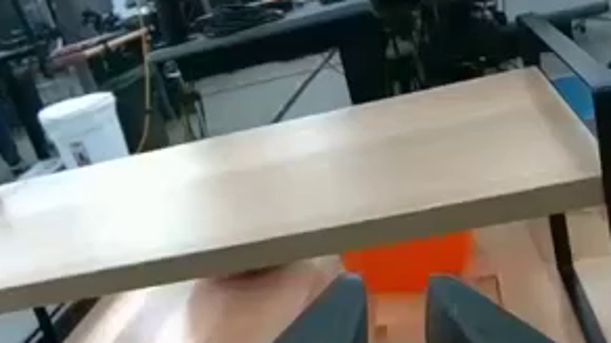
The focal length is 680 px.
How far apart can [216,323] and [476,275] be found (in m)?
0.201

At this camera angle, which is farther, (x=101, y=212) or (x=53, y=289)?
(x=101, y=212)

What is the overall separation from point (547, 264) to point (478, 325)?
0.419 metres

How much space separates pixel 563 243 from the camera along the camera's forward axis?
465 millimetres

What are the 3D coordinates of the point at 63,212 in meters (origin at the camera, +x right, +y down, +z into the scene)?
(-0.133, 0.023, 0.379)

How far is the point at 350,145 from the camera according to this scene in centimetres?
35.4

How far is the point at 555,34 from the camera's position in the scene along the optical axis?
32.1 centimetres

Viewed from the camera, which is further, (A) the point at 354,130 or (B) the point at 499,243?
(B) the point at 499,243

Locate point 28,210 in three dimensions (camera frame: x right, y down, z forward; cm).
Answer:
(-16.2, 2.3, 40.4)

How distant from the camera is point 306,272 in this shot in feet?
1.840

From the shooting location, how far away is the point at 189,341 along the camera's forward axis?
1.668 feet

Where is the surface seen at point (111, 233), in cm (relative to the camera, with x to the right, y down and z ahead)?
(-9.1, 2.9, 32.3)

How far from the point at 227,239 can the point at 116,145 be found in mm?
4118

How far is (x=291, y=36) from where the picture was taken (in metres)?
1.175

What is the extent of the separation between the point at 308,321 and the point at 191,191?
0.892 feet

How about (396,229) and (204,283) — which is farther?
(204,283)

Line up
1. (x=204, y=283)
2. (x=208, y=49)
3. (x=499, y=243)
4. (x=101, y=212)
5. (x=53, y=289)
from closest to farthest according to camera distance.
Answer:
(x=53, y=289) < (x=101, y=212) < (x=499, y=243) < (x=204, y=283) < (x=208, y=49)

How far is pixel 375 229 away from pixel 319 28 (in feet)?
3.092

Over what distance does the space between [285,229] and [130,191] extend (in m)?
0.152

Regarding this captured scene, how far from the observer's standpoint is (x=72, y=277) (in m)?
0.282

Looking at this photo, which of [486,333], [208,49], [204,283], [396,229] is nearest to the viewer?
[486,333]

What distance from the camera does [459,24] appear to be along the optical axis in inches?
26.84

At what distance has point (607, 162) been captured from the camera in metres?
0.225
